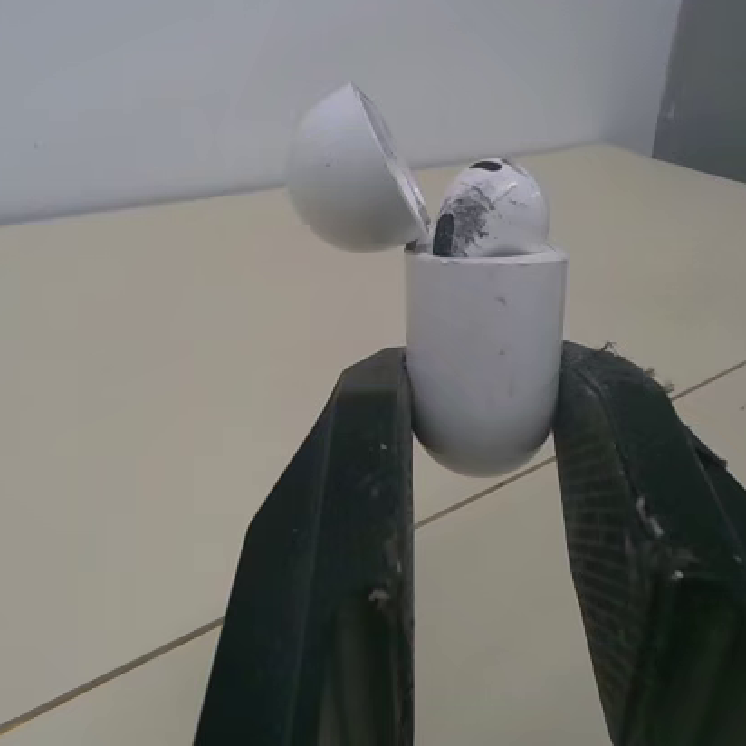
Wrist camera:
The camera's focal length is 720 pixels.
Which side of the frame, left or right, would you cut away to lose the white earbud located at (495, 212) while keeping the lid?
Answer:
Right
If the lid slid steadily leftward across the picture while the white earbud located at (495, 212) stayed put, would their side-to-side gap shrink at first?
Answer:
No
